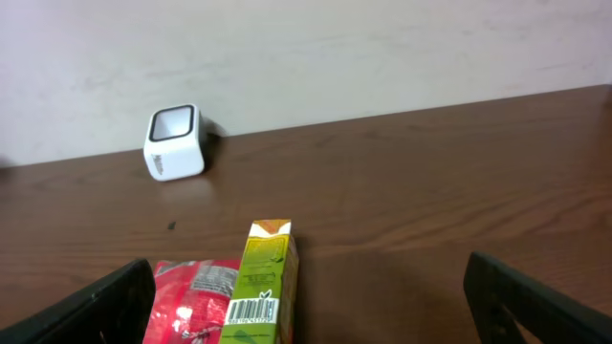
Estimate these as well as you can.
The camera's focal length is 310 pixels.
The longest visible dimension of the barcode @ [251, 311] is 4 centimetres.
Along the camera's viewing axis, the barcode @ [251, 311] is 21 centimetres out.
